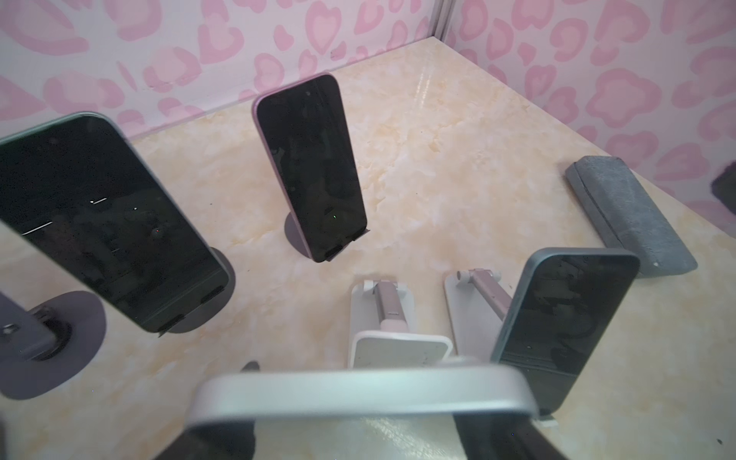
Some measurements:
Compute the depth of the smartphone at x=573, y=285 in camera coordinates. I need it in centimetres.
15.9 cm.

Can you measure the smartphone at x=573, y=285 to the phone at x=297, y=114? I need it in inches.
8.4 in.

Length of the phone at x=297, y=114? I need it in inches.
5.6 in.

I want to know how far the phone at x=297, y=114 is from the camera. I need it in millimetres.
189 mm.

